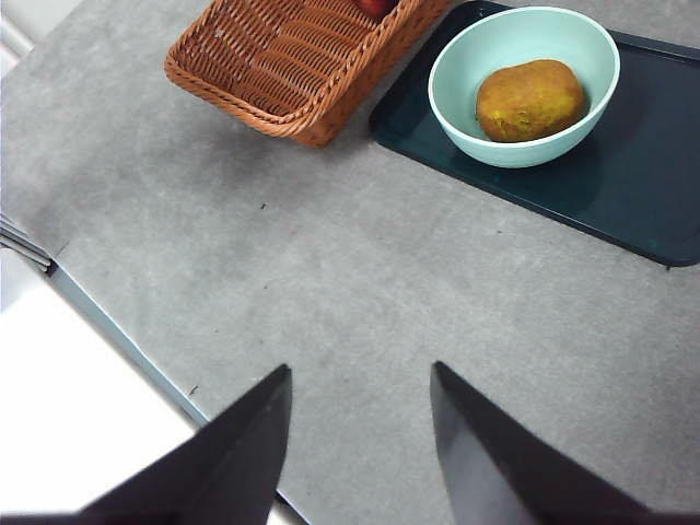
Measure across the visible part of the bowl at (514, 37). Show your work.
True span ≈ 11.8 cm
Edge pixels: (446, 131), (609, 36)
Apparent span = √((609 - 446)² + (131 - 36)²) = 189 px
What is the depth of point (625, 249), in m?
0.315
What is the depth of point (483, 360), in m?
0.312
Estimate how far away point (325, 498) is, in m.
0.305
